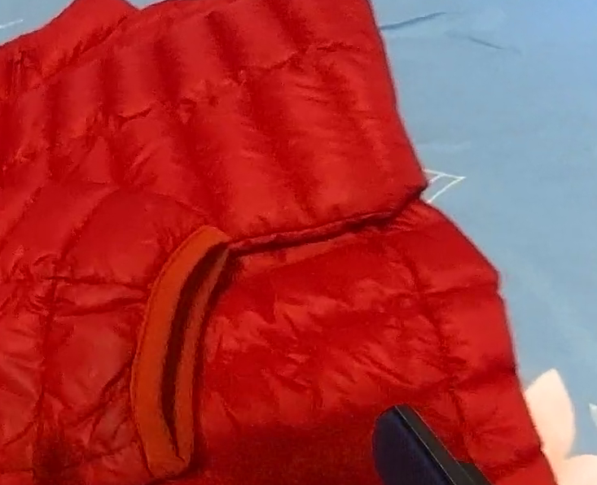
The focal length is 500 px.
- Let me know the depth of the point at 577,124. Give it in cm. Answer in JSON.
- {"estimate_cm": 28}
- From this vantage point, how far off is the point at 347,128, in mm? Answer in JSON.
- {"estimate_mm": 213}
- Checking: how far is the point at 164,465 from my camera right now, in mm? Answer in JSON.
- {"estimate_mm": 137}
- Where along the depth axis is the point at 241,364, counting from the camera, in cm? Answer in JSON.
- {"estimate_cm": 17}
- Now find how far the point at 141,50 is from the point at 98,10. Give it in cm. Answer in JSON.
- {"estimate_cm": 9}
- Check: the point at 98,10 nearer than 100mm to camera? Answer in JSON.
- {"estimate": false}
